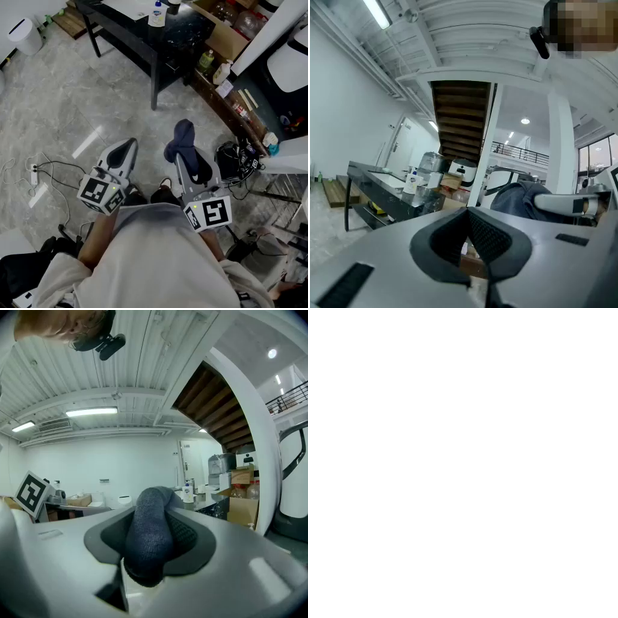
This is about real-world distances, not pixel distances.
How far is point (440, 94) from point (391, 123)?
1.693 metres

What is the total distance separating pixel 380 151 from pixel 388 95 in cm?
154.6

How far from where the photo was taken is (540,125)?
3946 millimetres

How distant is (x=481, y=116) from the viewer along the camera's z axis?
2.163 meters

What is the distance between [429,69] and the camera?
1.500 meters

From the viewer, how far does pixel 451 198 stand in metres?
1.479

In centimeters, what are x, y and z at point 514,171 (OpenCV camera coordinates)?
(72.4, 23.8, 132.2)

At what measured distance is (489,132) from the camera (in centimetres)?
126.0

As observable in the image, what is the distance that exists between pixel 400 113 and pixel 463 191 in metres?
3.012

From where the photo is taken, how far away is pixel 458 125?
8.298 ft

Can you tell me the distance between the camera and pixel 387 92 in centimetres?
210.5

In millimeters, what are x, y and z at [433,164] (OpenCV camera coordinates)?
(-683, 225, 2156)

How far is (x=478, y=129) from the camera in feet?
8.100

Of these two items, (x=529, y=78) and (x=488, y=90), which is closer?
(x=529, y=78)

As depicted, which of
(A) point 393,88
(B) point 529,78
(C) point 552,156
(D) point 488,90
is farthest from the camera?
(A) point 393,88

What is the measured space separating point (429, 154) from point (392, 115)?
1.788 metres

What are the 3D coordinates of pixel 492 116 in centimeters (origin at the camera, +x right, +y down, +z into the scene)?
(38.5, -51.0, 131.2)

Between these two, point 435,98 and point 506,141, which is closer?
point 435,98

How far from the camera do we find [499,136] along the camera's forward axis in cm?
599.0

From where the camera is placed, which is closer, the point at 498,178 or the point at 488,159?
the point at 488,159

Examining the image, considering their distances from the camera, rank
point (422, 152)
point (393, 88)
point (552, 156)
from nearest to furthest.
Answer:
point (552, 156), point (393, 88), point (422, 152)

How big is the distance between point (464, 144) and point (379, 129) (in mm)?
2420

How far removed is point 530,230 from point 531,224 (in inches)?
0.42
